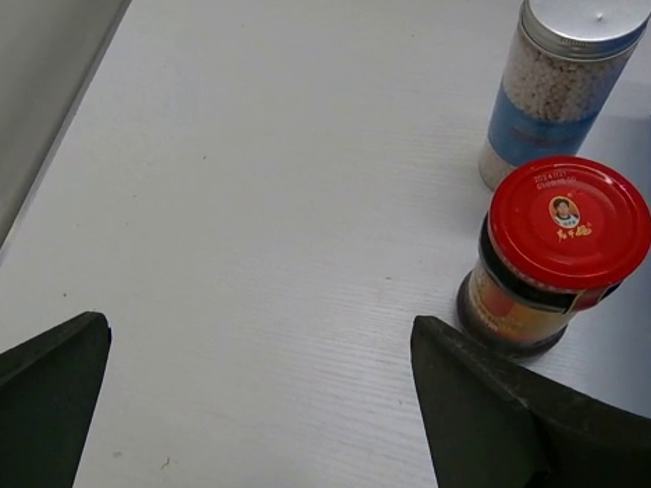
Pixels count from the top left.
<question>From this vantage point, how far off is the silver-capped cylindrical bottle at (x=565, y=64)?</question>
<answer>0.289m.</answer>
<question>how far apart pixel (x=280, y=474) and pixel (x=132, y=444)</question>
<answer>roughly 0.102m</answer>
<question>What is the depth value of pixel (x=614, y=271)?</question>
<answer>It's roughly 0.236m from the lens.</answer>
